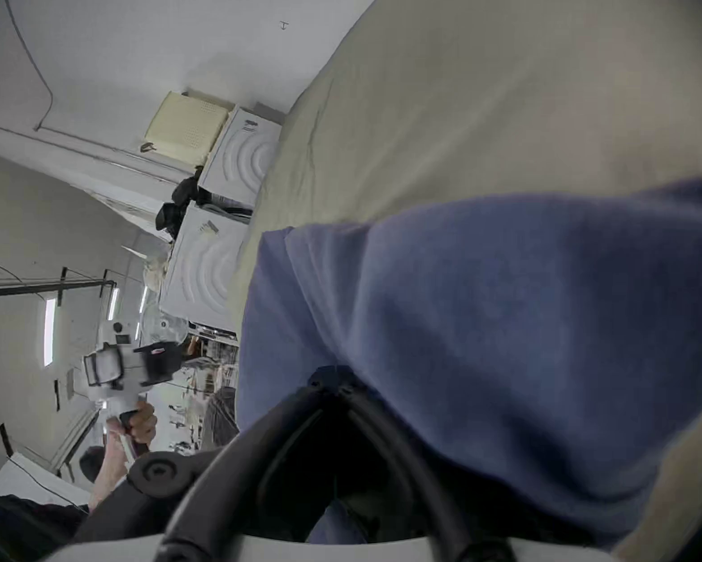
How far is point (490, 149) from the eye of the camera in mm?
84

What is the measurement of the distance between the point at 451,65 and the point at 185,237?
1.31 metres

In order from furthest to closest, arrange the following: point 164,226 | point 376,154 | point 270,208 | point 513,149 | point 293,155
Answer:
point 164,226, point 270,208, point 293,155, point 376,154, point 513,149

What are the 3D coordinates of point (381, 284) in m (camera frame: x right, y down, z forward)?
(0.011, 0.001, 0.091)

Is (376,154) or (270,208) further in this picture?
(270,208)

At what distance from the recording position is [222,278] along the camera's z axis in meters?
1.17

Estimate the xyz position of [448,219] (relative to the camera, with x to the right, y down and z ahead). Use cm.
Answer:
(3.2, -2.0, 7.8)

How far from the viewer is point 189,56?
2.737 feet

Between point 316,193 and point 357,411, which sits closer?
point 357,411

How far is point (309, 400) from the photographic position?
82 millimetres

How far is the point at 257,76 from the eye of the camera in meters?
1.03

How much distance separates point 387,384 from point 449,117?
126 mm

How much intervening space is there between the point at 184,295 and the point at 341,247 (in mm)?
1267

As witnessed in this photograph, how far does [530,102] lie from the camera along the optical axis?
0.217ft

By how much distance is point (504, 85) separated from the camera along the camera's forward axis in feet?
0.25

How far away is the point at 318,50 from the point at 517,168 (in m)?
1.27

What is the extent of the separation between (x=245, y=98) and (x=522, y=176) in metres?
1.73

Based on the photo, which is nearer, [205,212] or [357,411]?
[357,411]

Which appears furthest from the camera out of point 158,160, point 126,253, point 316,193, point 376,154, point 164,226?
point 126,253

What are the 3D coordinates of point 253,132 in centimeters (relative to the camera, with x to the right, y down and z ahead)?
(-55.3, -84.3, 121.7)

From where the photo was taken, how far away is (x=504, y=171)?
7.7 centimetres

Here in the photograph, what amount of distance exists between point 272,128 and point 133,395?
1.49 meters

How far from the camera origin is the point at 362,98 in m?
0.22
